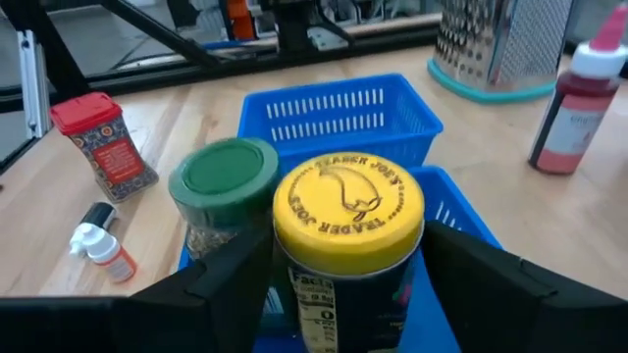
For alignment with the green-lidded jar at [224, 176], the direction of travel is left.
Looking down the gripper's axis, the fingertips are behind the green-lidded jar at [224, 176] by 2 centimetres.
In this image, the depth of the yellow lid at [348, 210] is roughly 10 centimetres.
